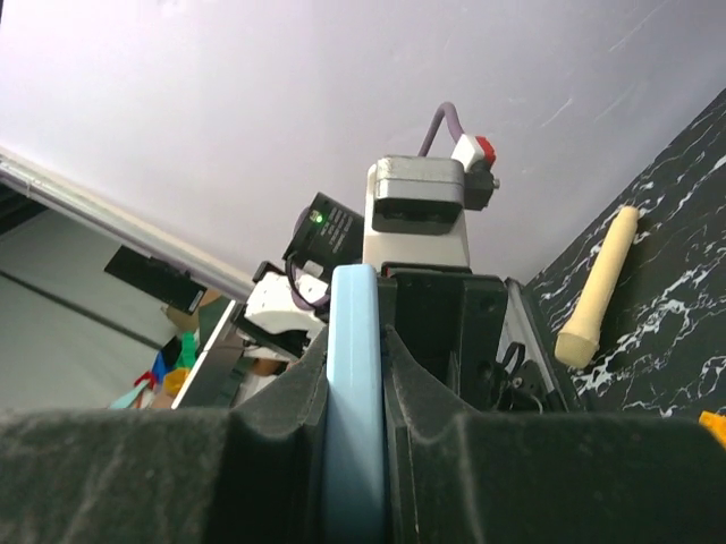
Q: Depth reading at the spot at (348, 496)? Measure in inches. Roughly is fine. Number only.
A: 3
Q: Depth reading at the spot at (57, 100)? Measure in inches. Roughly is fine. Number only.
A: 29
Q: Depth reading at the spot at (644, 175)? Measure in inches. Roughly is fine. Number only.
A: 25
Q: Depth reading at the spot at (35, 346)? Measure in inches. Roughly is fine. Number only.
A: 107
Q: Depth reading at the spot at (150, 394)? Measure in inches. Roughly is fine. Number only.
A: 97
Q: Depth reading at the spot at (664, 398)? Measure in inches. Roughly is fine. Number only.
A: 18
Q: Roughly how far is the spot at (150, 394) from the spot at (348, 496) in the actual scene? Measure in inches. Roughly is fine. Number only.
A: 108
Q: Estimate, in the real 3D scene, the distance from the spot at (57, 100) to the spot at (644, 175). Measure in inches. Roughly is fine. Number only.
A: 37
